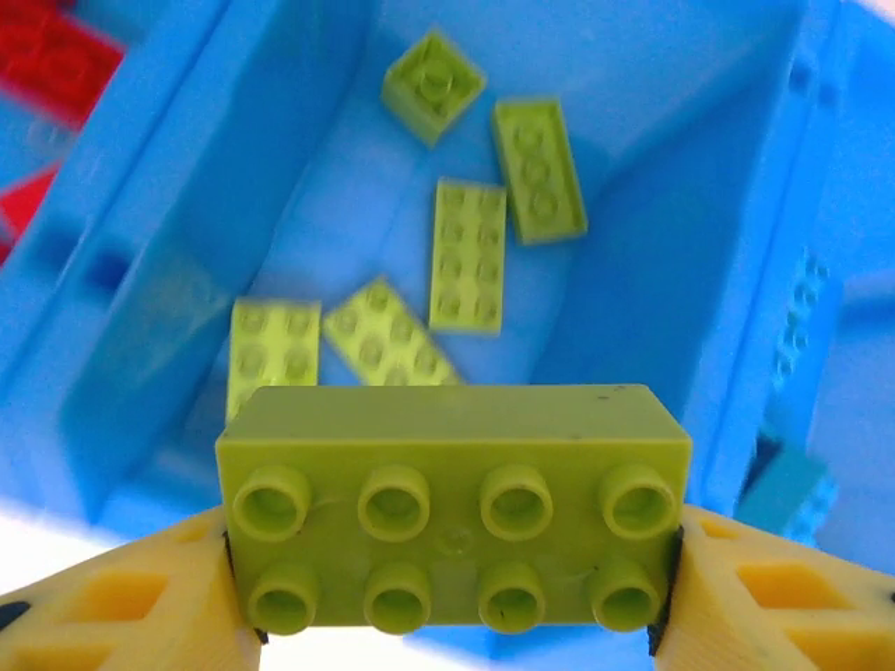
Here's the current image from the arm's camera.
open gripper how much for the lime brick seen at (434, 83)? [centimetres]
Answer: Roughly 3.6 centimetres
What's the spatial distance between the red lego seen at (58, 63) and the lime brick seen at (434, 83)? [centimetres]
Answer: Roughly 13.9 centimetres
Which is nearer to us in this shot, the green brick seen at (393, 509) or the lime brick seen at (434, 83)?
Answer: The green brick
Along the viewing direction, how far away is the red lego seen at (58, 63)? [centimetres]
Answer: Roughly 19.5 centimetres
